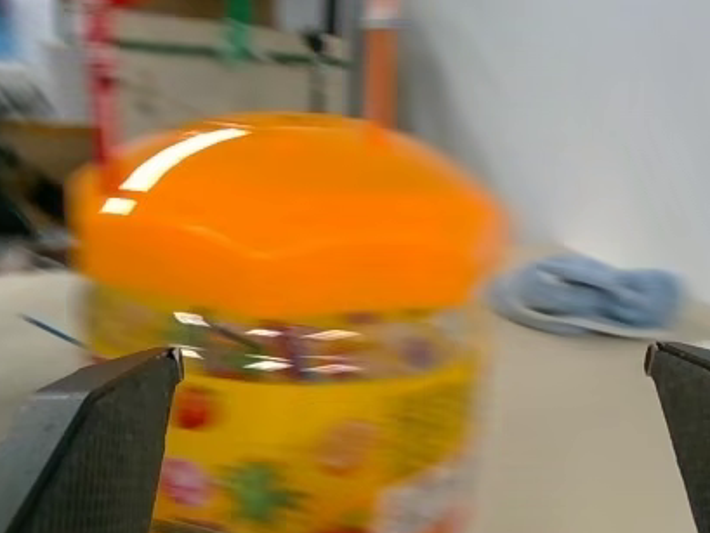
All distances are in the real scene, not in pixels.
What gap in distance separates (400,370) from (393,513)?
0.151 ft

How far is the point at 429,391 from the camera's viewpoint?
0.190 m

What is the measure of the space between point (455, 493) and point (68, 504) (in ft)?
0.561

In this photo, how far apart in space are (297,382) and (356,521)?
0.161 ft

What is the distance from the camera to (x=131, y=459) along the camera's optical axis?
83 mm

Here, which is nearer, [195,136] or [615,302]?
[195,136]

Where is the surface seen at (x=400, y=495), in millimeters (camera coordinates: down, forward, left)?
(68, 196, -13)

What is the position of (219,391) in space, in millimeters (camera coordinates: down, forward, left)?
(33, 177, 35)

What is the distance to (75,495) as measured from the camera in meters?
0.066

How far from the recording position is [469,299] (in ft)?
0.656

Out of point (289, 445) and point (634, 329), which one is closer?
point (289, 445)

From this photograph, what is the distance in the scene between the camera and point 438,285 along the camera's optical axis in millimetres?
188

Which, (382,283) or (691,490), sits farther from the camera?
(382,283)

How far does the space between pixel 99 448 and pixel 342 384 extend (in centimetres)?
11.1

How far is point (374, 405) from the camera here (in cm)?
18.4

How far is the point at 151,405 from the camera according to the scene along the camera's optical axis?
3.65 inches

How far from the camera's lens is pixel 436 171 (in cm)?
20.7

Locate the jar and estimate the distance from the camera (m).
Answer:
[285,410], 0.179 m
